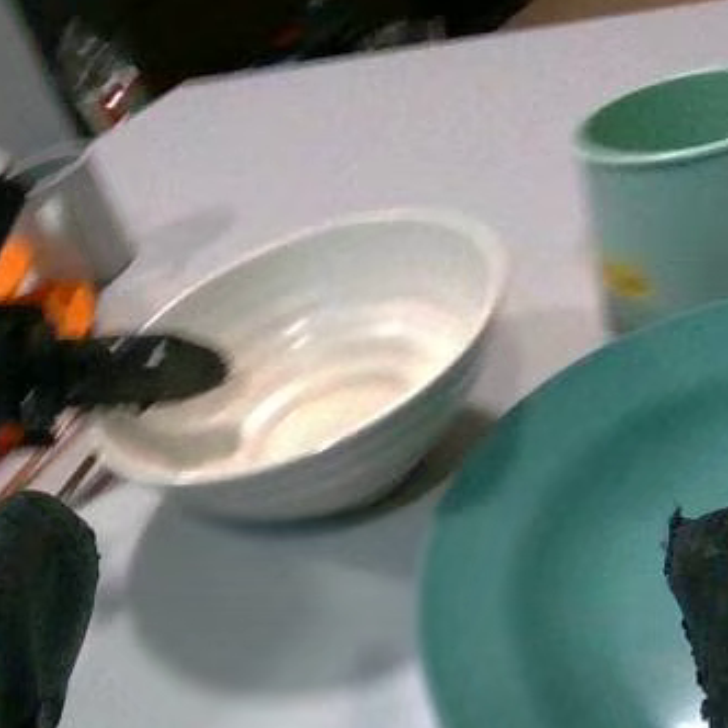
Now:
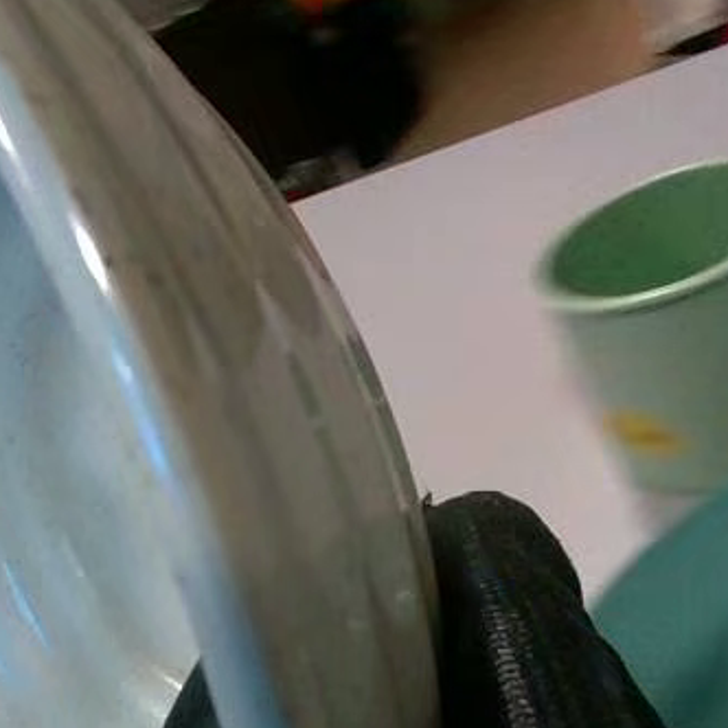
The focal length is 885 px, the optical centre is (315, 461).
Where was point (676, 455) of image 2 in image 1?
[648, 299]
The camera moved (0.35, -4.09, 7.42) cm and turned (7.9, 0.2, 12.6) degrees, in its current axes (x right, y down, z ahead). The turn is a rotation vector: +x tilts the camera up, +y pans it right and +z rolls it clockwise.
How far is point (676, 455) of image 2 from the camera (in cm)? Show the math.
Same point in image 1: (648, 299)
Lens distortion: small
Without the rotation = (648, 299) rotated by (-7.9, -0.2, -12.6) degrees = (608, 355)
Disparity in y = 355 - 455 = -100 px
Pixels from centre = 355 - 461 = -106 px
Depth = (focal length * move down - pixels from centre * move ahead) / disparity = (885 * (-4.09) - (-106) * 7.42) / (-100) = (-3619.65 - (-786.52)) / (-100) = -2833.13 / (-100) = 28.3 cm
